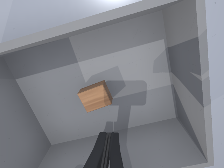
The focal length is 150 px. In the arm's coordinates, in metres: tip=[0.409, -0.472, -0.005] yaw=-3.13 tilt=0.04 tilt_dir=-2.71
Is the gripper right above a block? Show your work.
Block: pixel (95, 96)
Going straight down, the gripper lands at: (111, 109)
Error right in the image ≈ -0.018 m
Error up in the image ≈ 0.027 m
Image right, in the arm's axes = (cos(yaw), sin(yaw)) = (cos(-3.13), sin(-3.13)) = (-1.000, -0.012)
Image up, in the arm's axes = (-sin(yaw), cos(yaw)) = (0.012, -1.000)
Move = error right × image right + error up × image up = -0.018 × (-1.000, -0.012) + 0.027 × (0.012, -1.000) = (0.018, -0.027) m
Goal = tip + move = (0.409, -0.472) + (0.018, -0.027) = (0.427, -0.499) m
Distance to move = √(0.018² + (-0.027)²) = 0.032 m
Lined up (within 0.02 m)? 0.032 ≥ 0.02, so no
